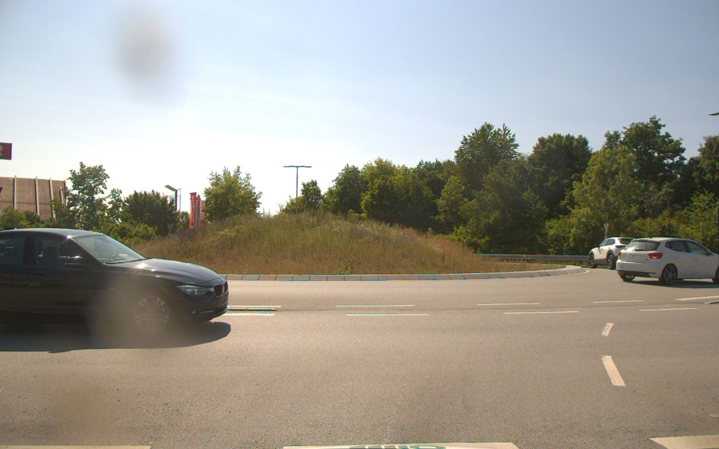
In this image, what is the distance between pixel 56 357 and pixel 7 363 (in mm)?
498

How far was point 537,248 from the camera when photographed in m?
50.2

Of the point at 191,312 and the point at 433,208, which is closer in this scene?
the point at 191,312

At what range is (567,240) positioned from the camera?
157 feet

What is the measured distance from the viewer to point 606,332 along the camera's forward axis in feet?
29.5

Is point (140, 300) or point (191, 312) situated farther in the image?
point (191, 312)

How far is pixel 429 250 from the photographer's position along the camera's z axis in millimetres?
25238

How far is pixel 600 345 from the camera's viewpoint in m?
8.00

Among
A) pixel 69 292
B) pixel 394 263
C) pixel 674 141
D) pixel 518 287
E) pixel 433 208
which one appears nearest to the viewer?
pixel 69 292

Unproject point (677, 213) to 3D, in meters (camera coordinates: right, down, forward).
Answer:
(24.75, -0.56, 47.98)

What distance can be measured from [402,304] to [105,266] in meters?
5.81

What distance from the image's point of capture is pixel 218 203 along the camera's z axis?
76.4 meters

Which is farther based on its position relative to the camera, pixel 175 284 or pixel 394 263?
pixel 394 263

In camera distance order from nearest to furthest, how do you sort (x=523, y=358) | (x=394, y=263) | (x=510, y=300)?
(x=523, y=358), (x=510, y=300), (x=394, y=263)

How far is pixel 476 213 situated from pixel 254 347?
5127 centimetres

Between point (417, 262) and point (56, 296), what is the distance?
17522 mm

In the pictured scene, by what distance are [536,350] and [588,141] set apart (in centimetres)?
6630

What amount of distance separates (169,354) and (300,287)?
26.8ft

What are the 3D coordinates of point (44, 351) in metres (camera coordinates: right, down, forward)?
(-3.88, 1.51, 7.30)

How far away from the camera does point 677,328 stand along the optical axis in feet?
31.1

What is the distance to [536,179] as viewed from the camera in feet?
227

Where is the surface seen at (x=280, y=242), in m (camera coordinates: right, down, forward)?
(-3.82, 0.93, 27.10)

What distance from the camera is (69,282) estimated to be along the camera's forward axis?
26.9 feet
